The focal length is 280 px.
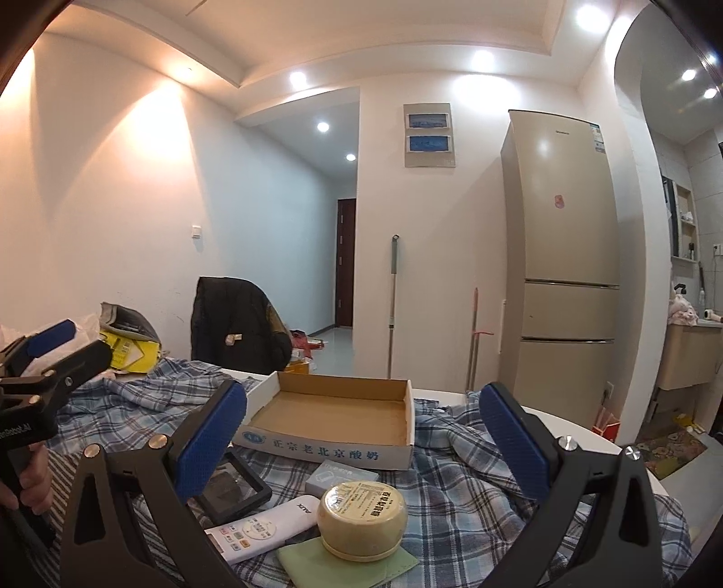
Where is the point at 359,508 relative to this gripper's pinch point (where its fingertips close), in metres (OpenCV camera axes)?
(-0.002, 0.120, 0.040)

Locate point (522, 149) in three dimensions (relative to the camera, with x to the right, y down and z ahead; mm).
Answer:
(733, -695, 962)

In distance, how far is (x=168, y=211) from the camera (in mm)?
1598

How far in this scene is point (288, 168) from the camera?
3.11 m

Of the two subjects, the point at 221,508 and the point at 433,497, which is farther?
the point at 433,497

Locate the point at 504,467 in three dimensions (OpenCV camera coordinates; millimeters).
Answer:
(164, 187, 243)

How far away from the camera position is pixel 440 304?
163.1 cm

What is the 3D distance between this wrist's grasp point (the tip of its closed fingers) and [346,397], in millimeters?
363

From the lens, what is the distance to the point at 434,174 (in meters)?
1.57

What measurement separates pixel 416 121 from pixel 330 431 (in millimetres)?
1885

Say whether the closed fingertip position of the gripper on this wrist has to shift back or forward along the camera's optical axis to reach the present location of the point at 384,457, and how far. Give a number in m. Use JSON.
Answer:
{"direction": "forward", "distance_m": 0.147}

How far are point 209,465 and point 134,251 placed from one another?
1.98 meters

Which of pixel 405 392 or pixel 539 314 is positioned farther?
pixel 539 314

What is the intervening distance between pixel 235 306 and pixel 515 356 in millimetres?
1515

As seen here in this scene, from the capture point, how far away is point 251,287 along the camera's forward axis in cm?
156.2

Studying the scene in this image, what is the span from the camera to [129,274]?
1.34 metres

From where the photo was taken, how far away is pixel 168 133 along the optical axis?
1.41 meters

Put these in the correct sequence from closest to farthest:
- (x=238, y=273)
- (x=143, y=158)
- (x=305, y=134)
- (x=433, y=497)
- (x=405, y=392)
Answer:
(x=433, y=497) < (x=405, y=392) < (x=143, y=158) < (x=238, y=273) < (x=305, y=134)

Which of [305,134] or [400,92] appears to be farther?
[305,134]

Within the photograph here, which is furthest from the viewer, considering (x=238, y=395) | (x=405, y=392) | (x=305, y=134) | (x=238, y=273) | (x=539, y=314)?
(x=305, y=134)

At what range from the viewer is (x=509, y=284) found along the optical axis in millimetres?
1382

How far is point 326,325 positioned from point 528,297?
146.02 inches

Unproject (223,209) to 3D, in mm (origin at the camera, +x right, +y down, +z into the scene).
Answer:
(-1220, -831, 2171)

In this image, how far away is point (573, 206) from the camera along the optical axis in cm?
91.0

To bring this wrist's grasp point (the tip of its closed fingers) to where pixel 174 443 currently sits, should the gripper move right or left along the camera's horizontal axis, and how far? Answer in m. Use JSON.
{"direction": "left", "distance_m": 0.057}

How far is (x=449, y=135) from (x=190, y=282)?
7.109ft

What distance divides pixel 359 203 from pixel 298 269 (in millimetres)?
2005
